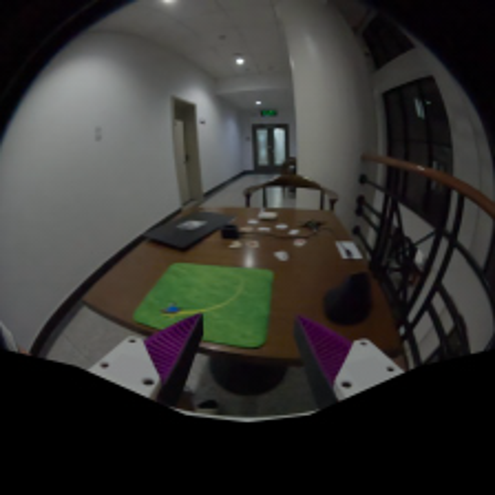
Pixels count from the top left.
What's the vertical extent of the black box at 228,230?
Approx. 2.9 cm
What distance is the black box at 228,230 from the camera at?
Approx. 60.3 cm
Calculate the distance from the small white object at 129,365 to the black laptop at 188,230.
Approx. 62.0 cm
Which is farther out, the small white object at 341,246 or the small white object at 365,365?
The small white object at 341,246
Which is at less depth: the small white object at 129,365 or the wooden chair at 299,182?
The small white object
